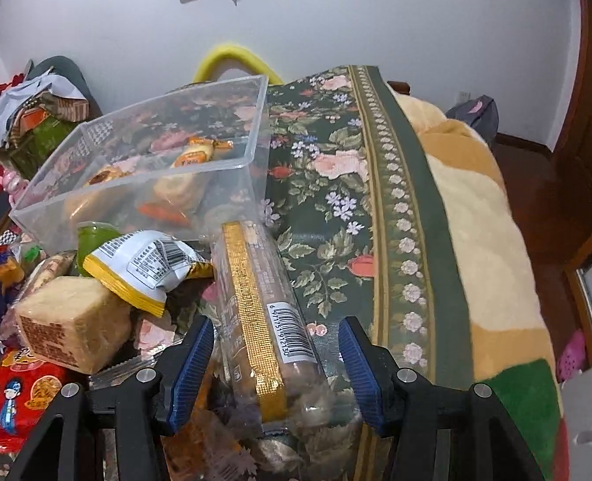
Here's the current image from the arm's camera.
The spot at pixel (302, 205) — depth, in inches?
approx. 8.5 in
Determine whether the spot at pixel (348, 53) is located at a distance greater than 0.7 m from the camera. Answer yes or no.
yes
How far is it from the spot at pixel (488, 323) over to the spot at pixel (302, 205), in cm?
approx. 16.3 cm
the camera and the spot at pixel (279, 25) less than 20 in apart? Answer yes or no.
no
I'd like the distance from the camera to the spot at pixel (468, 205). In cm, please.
approx. 20.3 cm
